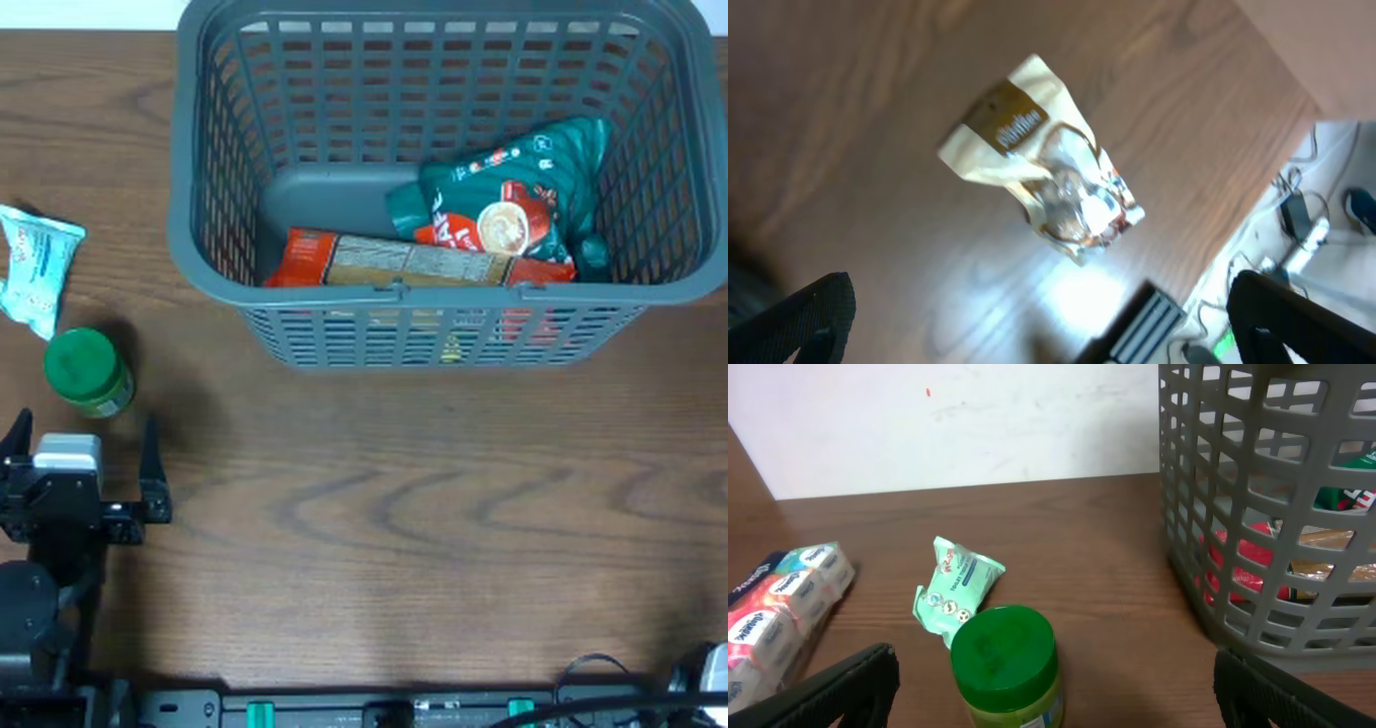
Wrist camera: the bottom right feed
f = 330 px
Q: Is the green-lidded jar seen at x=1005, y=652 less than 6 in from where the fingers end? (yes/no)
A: Yes
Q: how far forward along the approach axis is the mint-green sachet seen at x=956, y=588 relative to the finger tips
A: 7.6 in
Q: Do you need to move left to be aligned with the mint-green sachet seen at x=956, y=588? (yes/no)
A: Yes
